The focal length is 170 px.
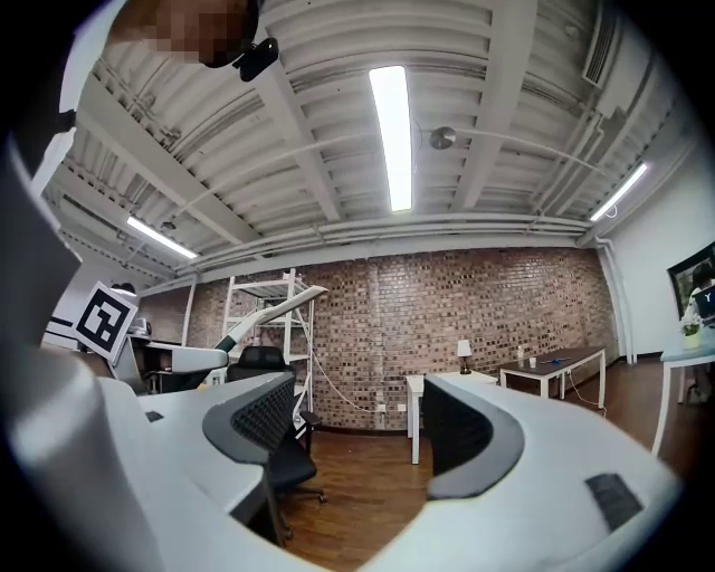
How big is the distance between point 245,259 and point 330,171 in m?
2.367

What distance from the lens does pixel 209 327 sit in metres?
2.608

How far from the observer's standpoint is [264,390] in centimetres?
7.6

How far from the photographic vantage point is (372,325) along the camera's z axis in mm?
2106

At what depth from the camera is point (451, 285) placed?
2061 mm

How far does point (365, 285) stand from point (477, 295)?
1.510 m

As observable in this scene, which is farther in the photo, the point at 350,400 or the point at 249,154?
the point at 350,400

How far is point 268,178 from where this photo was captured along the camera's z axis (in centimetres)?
163.4

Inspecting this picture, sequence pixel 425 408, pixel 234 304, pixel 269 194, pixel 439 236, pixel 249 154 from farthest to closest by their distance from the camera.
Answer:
pixel 234 304 → pixel 439 236 → pixel 269 194 → pixel 249 154 → pixel 425 408

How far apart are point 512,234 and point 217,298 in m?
5.405

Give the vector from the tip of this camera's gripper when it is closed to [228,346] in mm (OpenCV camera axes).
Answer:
(-179, 29, 94)

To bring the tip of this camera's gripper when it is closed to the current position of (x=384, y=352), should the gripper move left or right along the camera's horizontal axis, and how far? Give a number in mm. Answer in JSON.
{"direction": "right", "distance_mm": 331}

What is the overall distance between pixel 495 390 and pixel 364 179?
2189 mm

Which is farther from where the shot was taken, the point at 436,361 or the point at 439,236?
the point at 439,236

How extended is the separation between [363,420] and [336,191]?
2881mm

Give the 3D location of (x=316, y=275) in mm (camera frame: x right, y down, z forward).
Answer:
(-625, -211, 2479)

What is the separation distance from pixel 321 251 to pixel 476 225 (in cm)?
225.2

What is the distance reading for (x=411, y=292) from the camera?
213.9 centimetres

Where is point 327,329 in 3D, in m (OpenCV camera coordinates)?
(-0.408, 0.530, 2.202)

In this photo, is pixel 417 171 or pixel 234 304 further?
pixel 234 304

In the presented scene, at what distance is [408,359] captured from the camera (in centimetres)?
190.5

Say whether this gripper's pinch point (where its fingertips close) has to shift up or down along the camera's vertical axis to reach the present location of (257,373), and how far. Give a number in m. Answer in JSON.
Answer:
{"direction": "down", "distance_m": 0.512}

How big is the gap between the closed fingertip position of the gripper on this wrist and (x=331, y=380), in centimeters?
221.2

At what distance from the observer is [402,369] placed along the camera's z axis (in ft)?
6.174

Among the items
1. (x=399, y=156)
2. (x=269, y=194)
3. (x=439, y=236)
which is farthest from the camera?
(x=439, y=236)

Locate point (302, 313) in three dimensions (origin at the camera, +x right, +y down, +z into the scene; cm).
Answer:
(-80.4, 34.3, 233.1)

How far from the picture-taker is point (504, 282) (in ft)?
6.279
